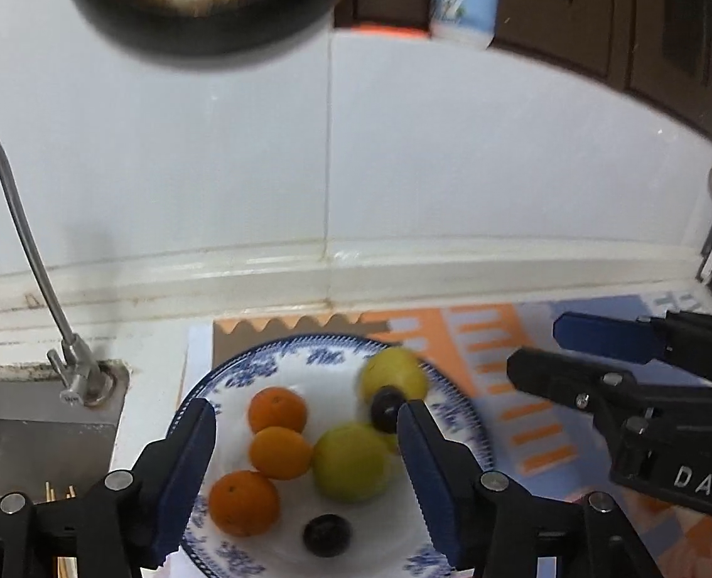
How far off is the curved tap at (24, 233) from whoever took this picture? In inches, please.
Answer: 6.9 inches
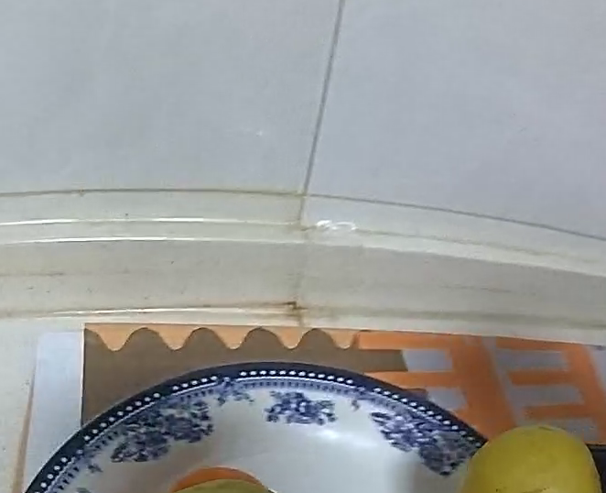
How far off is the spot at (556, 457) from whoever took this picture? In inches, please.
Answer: 6.0 inches
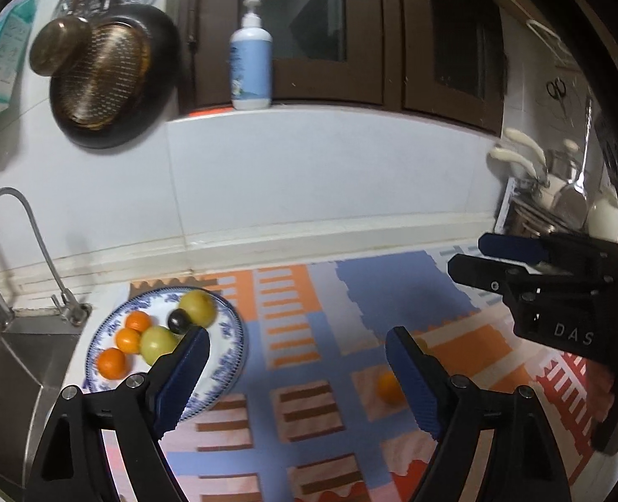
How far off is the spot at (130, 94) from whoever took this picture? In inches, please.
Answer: 8.5 inches
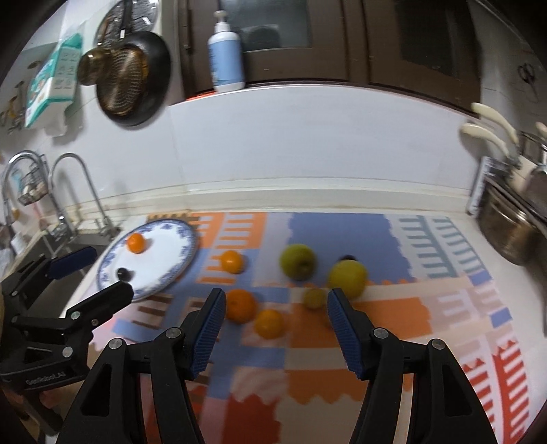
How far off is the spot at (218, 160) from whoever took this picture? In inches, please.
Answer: 15.7 inches
